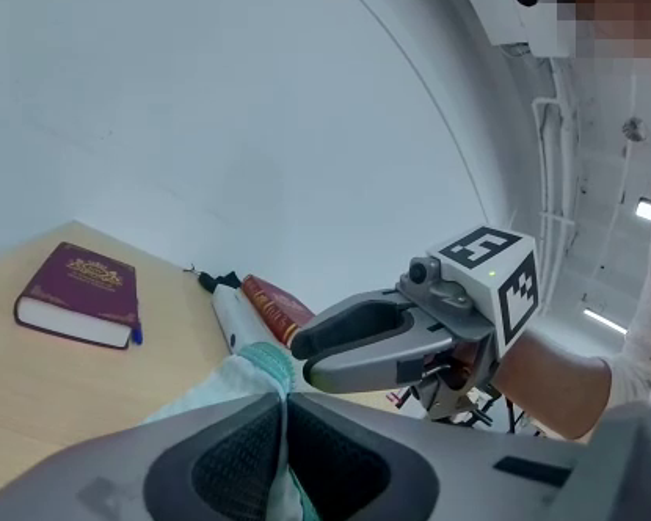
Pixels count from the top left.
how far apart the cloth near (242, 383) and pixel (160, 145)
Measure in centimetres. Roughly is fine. around 76cm
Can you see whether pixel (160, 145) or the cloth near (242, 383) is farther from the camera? pixel (160, 145)
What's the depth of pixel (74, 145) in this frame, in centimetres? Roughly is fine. around 41cm
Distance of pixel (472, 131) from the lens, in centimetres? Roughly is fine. around 147cm
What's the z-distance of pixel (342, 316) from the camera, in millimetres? around 196mm
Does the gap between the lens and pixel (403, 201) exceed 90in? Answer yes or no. no
